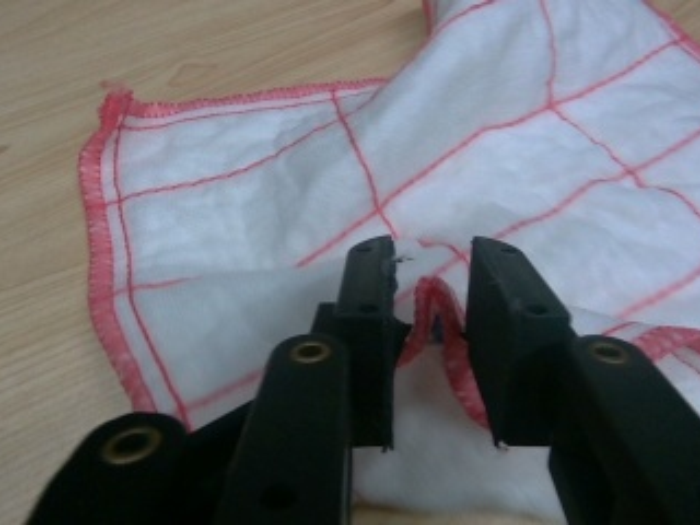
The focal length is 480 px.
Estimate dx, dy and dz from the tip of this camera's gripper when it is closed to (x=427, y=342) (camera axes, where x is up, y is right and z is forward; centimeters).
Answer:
(-1.4, 0.3, 1.5)

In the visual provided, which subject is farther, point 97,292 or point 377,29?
point 377,29

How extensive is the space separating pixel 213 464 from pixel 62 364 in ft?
0.344

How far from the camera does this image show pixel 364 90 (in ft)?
0.652

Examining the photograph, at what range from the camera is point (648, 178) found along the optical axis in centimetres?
17.3

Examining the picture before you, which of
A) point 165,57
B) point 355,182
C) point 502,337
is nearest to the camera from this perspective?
point 502,337

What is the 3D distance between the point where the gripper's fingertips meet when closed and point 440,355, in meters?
0.023

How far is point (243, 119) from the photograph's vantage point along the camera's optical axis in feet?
0.631

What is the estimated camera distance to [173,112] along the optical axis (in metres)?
0.195

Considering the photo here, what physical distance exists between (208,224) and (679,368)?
15.4cm

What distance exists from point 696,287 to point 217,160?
17.5 centimetres

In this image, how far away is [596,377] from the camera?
0.063 m

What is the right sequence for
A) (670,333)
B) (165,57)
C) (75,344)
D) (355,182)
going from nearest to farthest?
(670,333), (75,344), (355,182), (165,57)

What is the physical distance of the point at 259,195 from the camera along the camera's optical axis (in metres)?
0.174

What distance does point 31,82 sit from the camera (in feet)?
0.674

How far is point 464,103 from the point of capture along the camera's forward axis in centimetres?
18.2

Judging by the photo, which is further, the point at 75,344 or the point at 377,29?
the point at 377,29

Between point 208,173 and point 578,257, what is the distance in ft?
0.443

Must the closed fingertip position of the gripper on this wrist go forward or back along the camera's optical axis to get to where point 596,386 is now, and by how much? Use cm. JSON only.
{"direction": "back", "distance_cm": 5.2}

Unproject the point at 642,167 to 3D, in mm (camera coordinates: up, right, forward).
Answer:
(37, 113, 175)

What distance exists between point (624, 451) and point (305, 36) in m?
0.213

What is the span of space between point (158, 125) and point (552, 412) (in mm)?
177

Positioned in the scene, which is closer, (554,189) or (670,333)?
(670,333)

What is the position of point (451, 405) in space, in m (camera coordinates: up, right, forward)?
(-0.036, 0.026, 0.118)

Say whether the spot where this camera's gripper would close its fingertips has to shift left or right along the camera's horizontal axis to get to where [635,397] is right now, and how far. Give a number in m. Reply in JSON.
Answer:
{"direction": "right", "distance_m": 0.018}

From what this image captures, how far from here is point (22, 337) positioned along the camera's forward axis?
5.91 inches

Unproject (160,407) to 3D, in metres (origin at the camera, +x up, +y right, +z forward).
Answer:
(-0.041, -0.053, 0.138)
